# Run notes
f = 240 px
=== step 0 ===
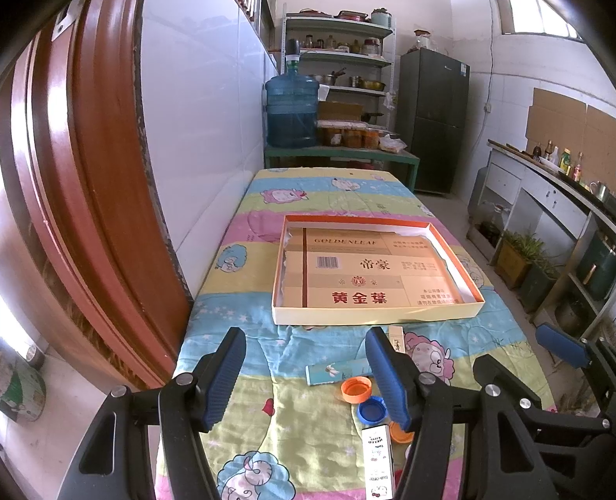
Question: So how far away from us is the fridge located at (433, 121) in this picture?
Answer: 68.2 in

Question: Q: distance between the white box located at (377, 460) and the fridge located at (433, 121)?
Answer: 92.8 in

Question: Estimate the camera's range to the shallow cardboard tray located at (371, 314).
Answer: 10.6 in

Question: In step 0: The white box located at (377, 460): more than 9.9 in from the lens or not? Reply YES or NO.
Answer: NO

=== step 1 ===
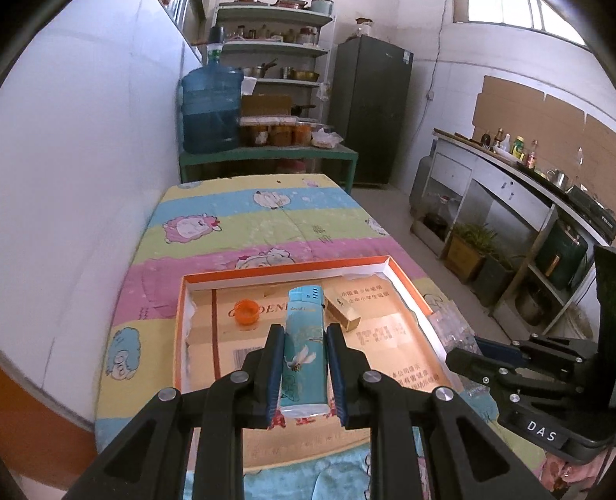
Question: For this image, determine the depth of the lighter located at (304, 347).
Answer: 4.5 in

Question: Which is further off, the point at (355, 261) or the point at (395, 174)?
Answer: The point at (395, 174)

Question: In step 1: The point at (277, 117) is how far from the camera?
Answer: 38.0 in

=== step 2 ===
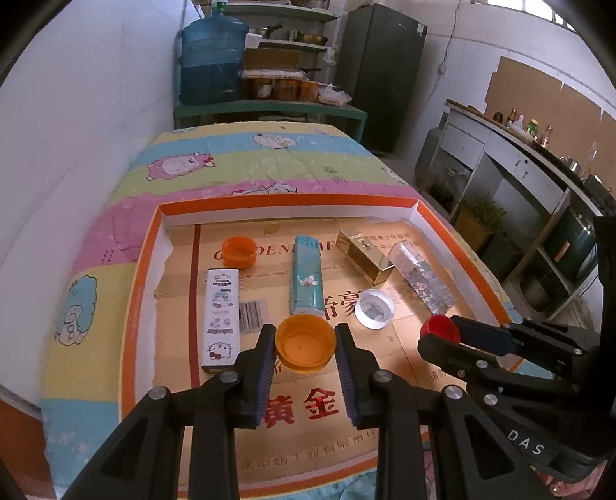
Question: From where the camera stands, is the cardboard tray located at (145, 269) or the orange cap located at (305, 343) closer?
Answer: The orange cap

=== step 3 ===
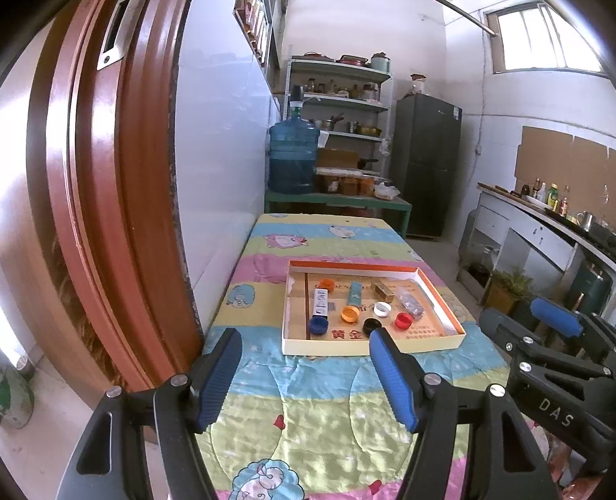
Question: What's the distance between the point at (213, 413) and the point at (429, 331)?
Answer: 15.6 in

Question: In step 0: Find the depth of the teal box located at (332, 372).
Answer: 8.9 in

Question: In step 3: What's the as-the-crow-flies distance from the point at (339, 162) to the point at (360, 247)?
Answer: 31.4 in

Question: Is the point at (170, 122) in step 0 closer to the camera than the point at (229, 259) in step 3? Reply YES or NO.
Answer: YES

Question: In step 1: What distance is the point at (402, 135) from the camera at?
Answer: 81.5 in

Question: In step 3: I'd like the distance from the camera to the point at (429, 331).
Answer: 14.3 in

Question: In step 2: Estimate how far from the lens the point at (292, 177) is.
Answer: 13.0 in

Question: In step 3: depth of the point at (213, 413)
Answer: 2.6 in

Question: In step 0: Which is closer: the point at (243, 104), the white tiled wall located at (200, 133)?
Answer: The white tiled wall located at (200, 133)

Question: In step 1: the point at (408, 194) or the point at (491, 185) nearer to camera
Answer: The point at (491, 185)

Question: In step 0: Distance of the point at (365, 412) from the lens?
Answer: 7.4 in

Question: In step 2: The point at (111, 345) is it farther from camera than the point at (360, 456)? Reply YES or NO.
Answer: YES

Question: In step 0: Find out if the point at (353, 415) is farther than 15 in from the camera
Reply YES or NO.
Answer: NO

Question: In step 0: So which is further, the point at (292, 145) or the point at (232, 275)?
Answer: The point at (292, 145)

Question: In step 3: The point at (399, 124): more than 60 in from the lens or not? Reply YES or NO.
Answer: YES

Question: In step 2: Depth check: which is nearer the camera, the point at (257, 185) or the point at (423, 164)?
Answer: The point at (257, 185)

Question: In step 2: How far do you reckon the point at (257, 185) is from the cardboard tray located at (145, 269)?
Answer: 7.3 in

